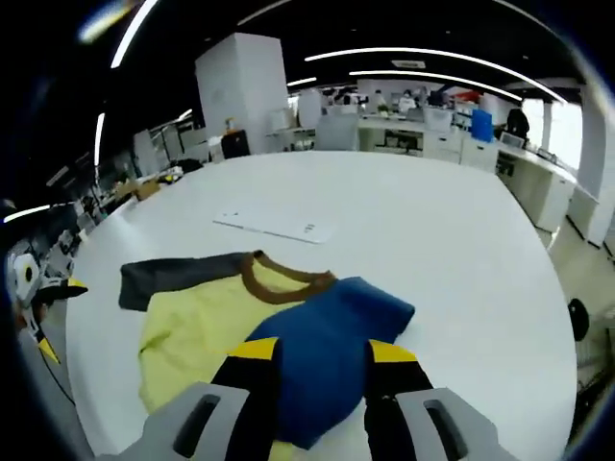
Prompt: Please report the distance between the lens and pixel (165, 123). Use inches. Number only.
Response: 141

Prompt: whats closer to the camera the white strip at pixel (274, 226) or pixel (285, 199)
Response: white strip at pixel (274, 226)

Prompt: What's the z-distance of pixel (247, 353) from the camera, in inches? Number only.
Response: 3

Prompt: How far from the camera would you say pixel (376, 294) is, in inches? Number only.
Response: 8

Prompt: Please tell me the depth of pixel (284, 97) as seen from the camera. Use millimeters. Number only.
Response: 2569

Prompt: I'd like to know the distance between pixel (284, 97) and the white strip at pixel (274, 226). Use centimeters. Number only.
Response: 324

